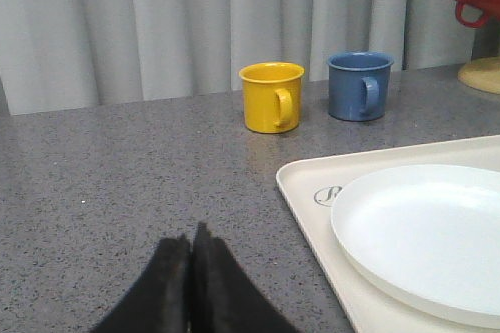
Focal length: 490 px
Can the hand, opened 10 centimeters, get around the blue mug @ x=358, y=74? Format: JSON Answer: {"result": true}
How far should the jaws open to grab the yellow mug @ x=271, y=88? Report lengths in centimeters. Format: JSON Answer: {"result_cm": 6.6}
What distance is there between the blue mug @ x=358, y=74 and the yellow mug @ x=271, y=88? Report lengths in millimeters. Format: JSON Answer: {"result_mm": 103}
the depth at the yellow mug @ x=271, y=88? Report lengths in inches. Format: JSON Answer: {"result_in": 21.7}
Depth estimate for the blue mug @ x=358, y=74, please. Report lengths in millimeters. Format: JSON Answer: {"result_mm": 564}
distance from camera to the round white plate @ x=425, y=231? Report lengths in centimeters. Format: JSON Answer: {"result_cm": 38.4}
